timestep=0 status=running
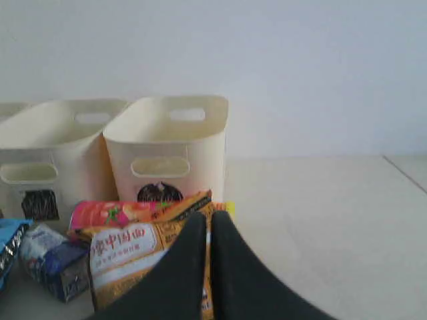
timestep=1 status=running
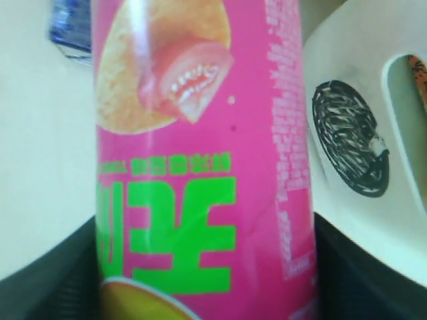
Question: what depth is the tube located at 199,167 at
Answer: Its depth is about 7.1 cm.

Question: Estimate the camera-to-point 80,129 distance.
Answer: Roughly 20.9 cm from the viewpoint.

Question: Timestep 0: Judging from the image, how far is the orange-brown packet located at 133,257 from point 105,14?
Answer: 45.7 cm

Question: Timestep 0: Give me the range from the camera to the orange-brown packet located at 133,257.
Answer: I'd say 33.0 cm.

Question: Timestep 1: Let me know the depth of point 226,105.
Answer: Roughly 7.4 cm from the viewpoint.

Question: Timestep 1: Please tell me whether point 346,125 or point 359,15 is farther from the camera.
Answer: Point 346,125 is further away.

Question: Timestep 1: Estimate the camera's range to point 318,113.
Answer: I'd say 20.9 cm.

